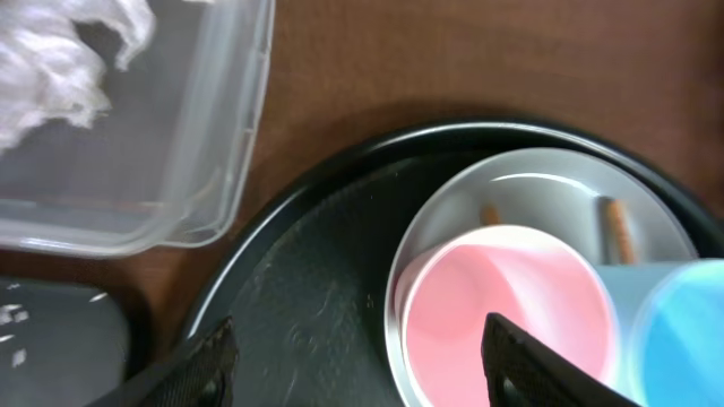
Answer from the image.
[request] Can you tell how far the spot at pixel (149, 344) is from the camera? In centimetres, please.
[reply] Depth: 20.0 centimetres.
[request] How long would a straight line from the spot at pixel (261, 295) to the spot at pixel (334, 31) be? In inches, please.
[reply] Roughly 6.6 inches in a straight line.
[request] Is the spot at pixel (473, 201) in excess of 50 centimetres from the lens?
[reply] Nope.
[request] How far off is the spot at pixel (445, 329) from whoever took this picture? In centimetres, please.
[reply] The spot at pixel (445, 329) sits about 20.6 centimetres away.
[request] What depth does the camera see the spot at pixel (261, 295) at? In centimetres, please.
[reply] Depth: 20.7 centimetres.
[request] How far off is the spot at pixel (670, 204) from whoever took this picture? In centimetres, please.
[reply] Close to 21.9 centimetres.
